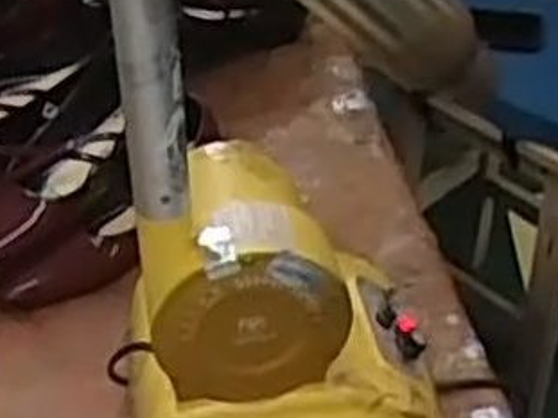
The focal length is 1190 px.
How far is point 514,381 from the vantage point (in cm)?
171.8

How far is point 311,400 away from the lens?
2.655 feet

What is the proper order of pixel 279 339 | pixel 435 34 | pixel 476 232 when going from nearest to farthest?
1. pixel 435 34
2. pixel 279 339
3. pixel 476 232

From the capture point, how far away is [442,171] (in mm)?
1763

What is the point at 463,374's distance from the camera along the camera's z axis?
36.70 inches

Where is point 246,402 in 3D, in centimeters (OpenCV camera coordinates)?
(-2.2, 12.8, 79.8)

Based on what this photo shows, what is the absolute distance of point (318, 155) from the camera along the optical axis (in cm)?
111.4

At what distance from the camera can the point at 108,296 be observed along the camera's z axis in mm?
999

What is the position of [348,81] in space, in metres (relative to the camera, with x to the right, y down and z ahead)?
(0.072, -0.132, 1.238)

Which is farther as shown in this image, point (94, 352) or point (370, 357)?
point (94, 352)

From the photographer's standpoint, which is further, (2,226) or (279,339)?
(2,226)

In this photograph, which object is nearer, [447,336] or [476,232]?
[447,336]

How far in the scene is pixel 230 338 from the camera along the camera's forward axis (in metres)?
0.761

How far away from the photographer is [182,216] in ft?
2.361

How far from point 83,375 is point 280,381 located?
21.4 centimetres

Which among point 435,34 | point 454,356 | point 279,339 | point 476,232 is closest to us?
point 435,34

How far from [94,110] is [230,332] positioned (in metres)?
0.389

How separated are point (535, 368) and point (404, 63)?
43.61 inches

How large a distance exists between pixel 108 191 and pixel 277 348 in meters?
0.314

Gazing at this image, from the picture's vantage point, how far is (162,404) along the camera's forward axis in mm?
812

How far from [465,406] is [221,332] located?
0.227 m

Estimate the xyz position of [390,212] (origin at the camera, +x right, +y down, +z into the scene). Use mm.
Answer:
(100, 3, 1082)

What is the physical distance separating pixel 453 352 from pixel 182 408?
251 mm
